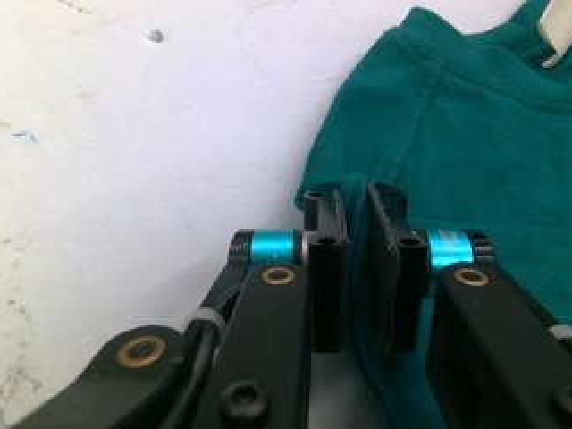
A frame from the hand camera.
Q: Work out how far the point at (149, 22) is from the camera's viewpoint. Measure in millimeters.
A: Approximately 150 millimetres.
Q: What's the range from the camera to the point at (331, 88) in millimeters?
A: 143 millimetres, roughly.
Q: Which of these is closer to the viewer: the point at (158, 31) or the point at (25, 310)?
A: Should be the point at (25, 310).
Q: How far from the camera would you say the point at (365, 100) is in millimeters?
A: 125 millimetres.
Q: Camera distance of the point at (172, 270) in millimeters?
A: About 104 millimetres.
